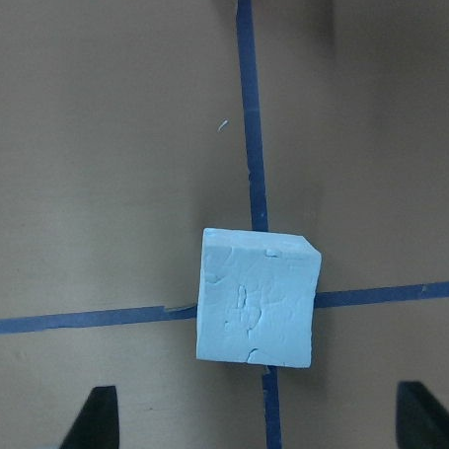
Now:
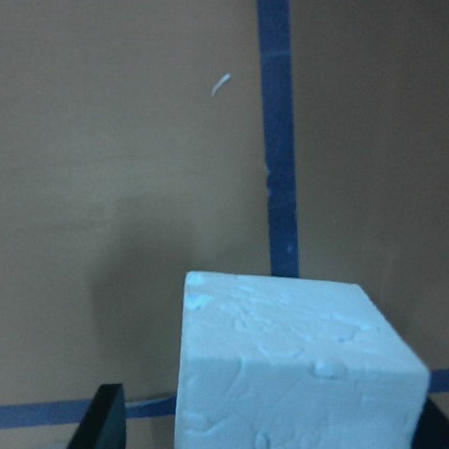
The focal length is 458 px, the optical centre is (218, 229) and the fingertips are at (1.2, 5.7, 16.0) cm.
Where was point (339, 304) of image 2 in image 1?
[287, 239]
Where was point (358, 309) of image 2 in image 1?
[296, 241]
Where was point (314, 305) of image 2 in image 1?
[273, 238]
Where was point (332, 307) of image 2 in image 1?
[282, 239]
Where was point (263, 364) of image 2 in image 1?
[241, 249]
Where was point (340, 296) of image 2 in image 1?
[289, 237]
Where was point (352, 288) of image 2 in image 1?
[297, 236]
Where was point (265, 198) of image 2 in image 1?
[248, 186]
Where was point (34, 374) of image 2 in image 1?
[118, 291]
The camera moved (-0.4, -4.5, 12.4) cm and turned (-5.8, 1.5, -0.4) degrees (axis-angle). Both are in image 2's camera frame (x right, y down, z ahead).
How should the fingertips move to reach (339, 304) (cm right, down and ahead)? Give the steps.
Match in image 1: (287, 239)
Lens distortion: small
With the camera's turn undone = (287, 239) rotated by (5.8, -1.5, 0.4) degrees = (275, 193)
Parallax in y = 193 − 304 = -111 px
Pixels from centre = 193 − 229 = -36 px
Depth = (focal length × move down − pixels from centre × move ahead) / parallax = (458 × (-4.5) − (-36) × 12.4) / (-111) = (-2061 − (-446.4)) / (-111) = -1614.6 / (-111) = 14.5 cm
Right of the camera = (x − centre x) × depth / focal length = (339 − 218) × 14.5 / 458 = 3.8 cm
Down from the camera = (y − centre y) × depth / focal length = (304 − 229) × 14.5 / 458 = 2.4 cm
Offset = (right, down, depth) − fingertips = (3.8, 2.4, 14.5) − (1.2, 5.7, 16.0) = (2.6, -3.3, -1.5) cm
Between the fingers? no
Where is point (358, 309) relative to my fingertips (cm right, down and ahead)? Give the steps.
Match in image 1: (296, 241)
Lens distortion: small
With the camera's turn undone = (296, 241) rotated by (5.8, -1.5, 0.4) degrees = (284, 195)
Parallax in y = 195 − 309 = -114 px
Pixels from centre = 195 − 229 = -34 px
Depth = (focal length × move down − pixels from centre × move ahead) / parallax = (458 × (-4.5) − (-34) × 12.4) / (-114) = (-2061 − (-421.6)) / (-114) = -1639.4 / (-114) = 14.4 cm
Right of the camera = (x − centre x) × depth / focal length = (358 − 218) × 14.4 / 458 = 4.4 cm
Down from the camera = (y − centre y) × depth / focal length = (309 − 229) × 14.4 / 458 = 2.5 cm
Offset = (right, down, depth) − fingertips = (4.4, 2.5, 14.4) − (1.2, 5.7, 16.0) = (3.2, -3.2, -1.6) cm
Between the fingers? no
